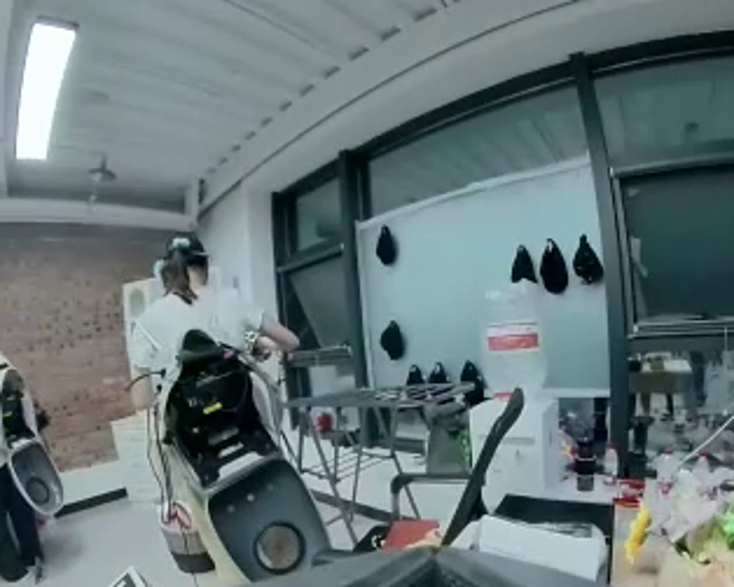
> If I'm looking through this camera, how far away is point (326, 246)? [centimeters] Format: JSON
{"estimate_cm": 291.1}
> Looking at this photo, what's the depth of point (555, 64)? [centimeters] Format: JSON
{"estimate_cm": 172.0}
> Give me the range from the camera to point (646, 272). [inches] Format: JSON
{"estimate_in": 57.1}
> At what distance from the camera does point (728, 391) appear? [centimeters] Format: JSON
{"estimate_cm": 110.0}
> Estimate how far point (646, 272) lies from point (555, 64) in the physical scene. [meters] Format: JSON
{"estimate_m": 1.265}
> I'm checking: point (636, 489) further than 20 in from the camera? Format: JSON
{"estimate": true}
